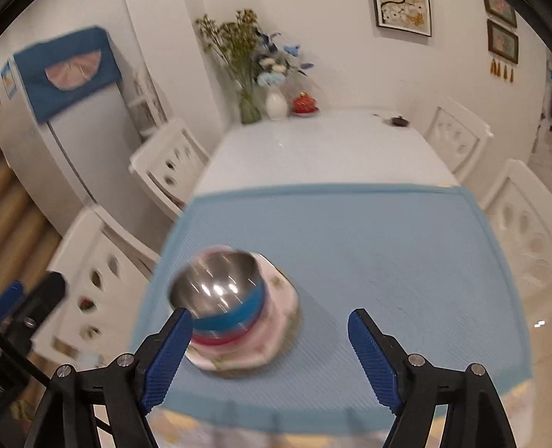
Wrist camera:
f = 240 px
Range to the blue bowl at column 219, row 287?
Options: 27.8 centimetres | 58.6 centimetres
27.8 centimetres

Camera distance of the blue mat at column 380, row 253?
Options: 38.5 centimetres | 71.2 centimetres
38.5 centimetres

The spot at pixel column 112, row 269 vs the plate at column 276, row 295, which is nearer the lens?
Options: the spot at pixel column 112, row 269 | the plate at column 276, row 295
the plate at column 276, row 295

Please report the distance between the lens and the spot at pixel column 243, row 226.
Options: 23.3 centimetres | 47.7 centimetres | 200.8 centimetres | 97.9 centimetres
47.7 centimetres

